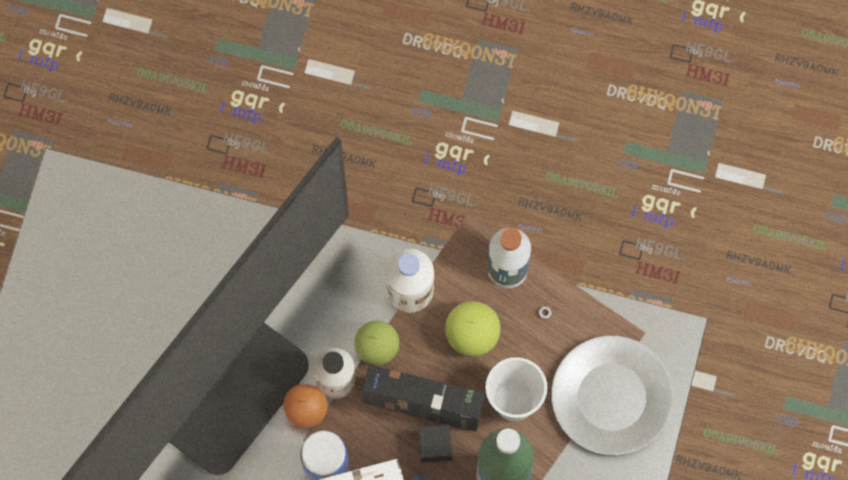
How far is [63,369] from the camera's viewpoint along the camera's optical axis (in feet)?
13.104

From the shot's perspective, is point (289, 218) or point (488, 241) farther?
point (488, 241)

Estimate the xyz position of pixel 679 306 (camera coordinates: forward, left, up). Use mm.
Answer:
(4694, -431, -112)

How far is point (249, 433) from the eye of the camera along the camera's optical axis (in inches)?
155.87

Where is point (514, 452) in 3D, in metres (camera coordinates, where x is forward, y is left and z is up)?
(3.682, -0.120, -0.281)

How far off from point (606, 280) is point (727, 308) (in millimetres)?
209

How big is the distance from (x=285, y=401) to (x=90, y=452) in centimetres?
48.3

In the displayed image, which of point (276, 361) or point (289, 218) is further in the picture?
point (276, 361)

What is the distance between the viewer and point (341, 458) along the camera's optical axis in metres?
3.841

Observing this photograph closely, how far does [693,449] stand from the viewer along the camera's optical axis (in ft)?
15.191

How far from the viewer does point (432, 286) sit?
3966 mm

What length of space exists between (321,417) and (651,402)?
472 millimetres

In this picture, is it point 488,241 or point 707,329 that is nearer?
point 488,241

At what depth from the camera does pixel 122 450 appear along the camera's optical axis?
3661mm

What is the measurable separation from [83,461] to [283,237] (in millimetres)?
413

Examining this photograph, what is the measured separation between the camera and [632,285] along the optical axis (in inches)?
185.16

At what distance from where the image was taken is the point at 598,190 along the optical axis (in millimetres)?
4747
